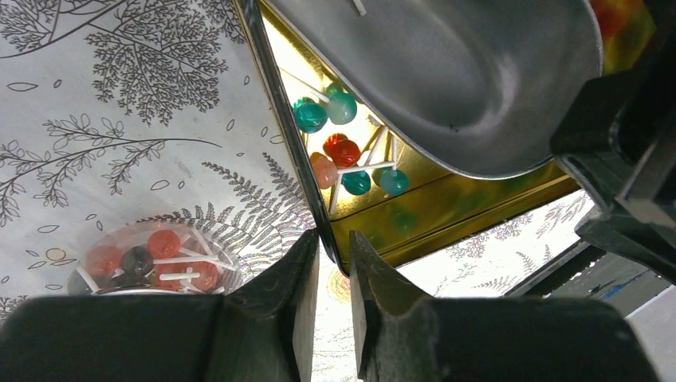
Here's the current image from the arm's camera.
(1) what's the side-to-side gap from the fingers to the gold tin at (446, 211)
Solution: 0.058 m right
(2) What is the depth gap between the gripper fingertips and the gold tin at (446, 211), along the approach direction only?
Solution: 0.026 m
